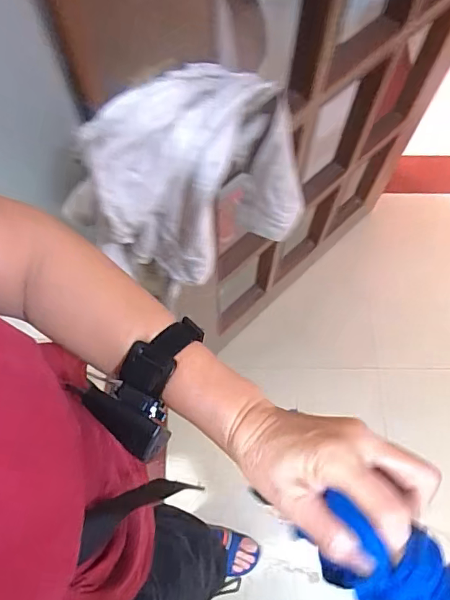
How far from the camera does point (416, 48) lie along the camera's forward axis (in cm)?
90.1

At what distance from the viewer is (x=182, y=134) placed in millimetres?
399

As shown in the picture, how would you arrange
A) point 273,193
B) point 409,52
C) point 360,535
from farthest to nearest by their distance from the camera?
1. point 409,52
2. point 273,193
3. point 360,535

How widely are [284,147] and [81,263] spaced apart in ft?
0.866

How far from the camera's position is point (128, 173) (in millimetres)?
394

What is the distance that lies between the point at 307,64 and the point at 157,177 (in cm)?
76.5

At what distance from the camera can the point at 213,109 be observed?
0.400 m

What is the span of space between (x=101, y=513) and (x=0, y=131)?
1.411 ft

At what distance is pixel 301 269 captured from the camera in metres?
1.354

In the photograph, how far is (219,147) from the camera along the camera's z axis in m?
0.411

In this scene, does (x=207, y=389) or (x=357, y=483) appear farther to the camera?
(x=207, y=389)

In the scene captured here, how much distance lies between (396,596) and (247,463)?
0.116m

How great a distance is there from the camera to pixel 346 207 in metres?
1.343

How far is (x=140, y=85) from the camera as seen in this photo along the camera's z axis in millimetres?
381

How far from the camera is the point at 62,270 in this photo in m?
0.337

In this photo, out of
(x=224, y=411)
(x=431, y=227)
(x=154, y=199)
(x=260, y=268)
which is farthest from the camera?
(x=431, y=227)

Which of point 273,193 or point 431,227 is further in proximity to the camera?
point 431,227

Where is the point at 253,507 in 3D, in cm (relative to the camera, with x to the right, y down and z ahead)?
(7.2, 52.7, 120.7)

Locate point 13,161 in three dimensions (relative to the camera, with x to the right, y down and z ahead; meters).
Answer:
(-0.255, -0.167, 0.573)

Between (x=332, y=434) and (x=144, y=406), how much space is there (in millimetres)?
143

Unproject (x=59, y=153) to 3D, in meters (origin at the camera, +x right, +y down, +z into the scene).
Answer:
(-0.200, -0.177, 0.572)

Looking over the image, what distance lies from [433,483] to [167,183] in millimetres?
299

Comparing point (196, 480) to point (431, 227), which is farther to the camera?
point (431, 227)
